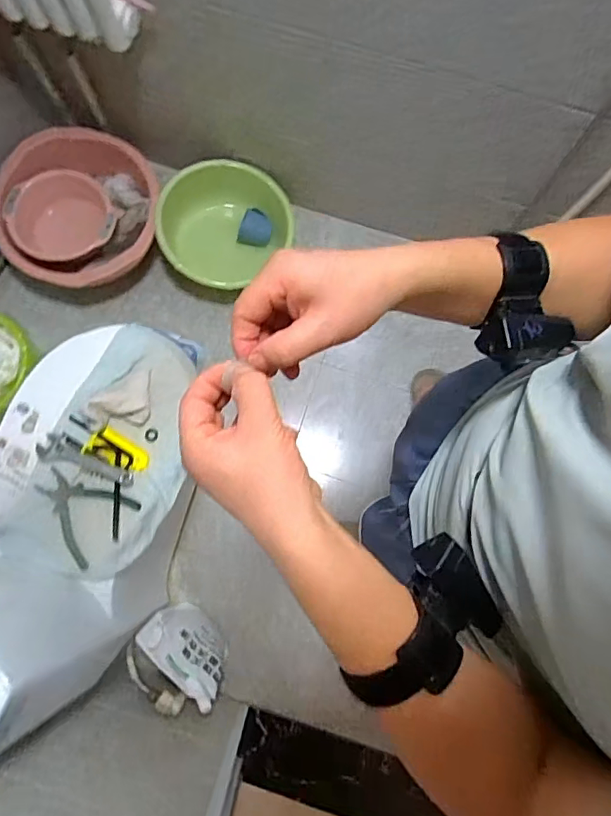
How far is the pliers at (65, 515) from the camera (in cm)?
92.1
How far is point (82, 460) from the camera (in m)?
0.93
